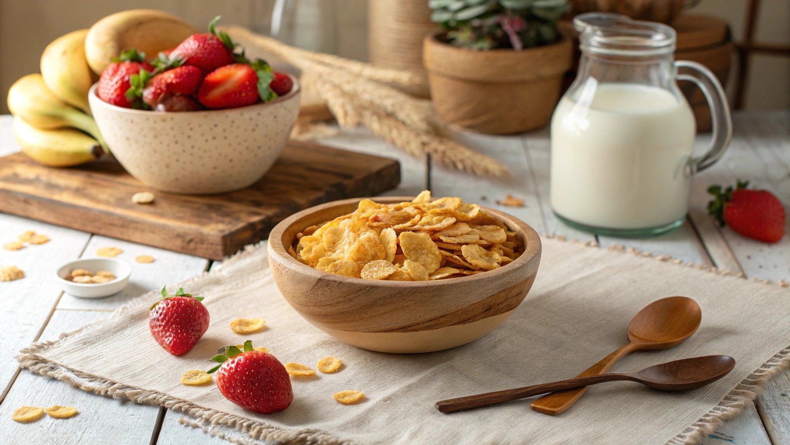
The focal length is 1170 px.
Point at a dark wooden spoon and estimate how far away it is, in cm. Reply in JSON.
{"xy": [647, 377], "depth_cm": 64.9}
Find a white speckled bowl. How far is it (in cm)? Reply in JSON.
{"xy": [198, 142], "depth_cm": 87.0}
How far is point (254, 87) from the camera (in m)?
0.87
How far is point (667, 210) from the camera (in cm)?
88.0
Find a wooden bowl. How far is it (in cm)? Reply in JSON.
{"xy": [399, 299], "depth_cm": 63.6}
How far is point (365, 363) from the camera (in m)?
0.68
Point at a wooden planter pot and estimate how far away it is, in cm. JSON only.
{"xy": [495, 84], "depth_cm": 111.3}
